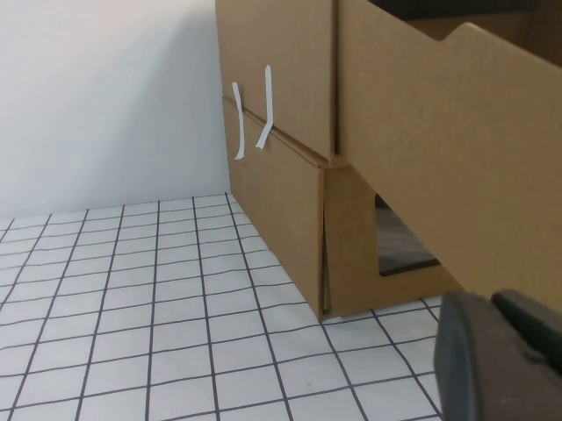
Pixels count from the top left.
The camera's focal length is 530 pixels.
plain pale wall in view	Yes
